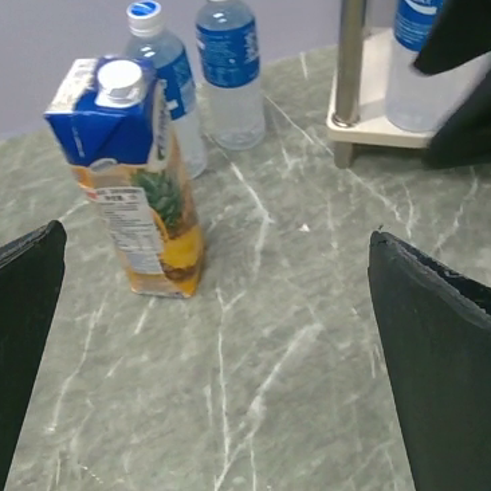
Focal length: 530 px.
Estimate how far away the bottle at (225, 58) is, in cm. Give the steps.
Real span ~ 5.9 cm
Edge pixels: (202, 61), (258, 55)
Span in pixels = sqrt((258 - 202)**2 + (61 - 55)**2) = 56 px
Distance = focal length * real span / span in pixels = 530 * 5.9 / 56 = 55.8 cm
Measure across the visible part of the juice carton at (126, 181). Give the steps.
Real span ~ 7.5 cm
Edge pixels: (91, 199), (178, 155)
Span in pixels = sqrt((178 - 91)**2 + (199 - 155)**2) = 97 px
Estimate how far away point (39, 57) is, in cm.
64.3
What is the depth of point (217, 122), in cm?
61.2
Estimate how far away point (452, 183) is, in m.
0.566
